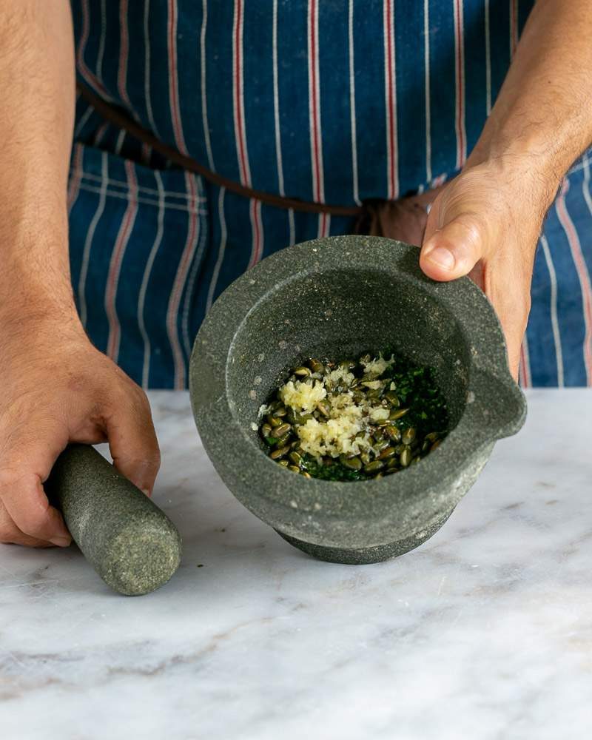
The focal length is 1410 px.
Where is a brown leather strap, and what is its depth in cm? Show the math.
Location: (200, 169)
Opposite edges: (76, 86), (358, 215)
Apparent span = √((358 - 76)² + (215 - 86)²) = 310 px
True span ≈ 19.0 cm
Depth = focal length × true span / apparent span = 1410 × 19.0 / 310 = 86.4 cm
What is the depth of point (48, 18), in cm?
77.2
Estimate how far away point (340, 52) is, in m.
0.783
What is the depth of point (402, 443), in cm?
63.4
